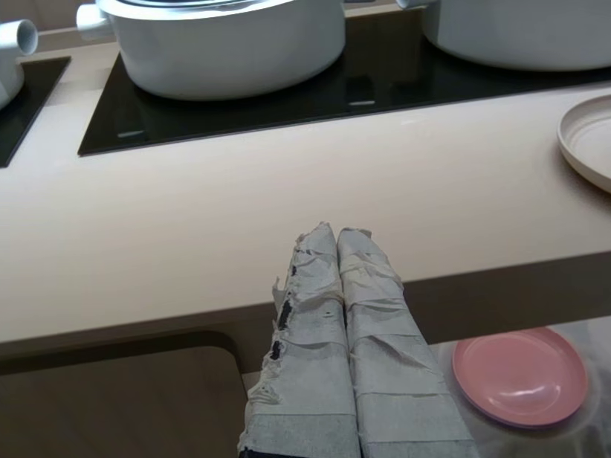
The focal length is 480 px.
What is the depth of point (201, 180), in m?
0.49
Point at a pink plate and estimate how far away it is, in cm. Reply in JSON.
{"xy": [521, 376], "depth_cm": 74.2}
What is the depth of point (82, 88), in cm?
69.3
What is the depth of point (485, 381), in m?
0.74
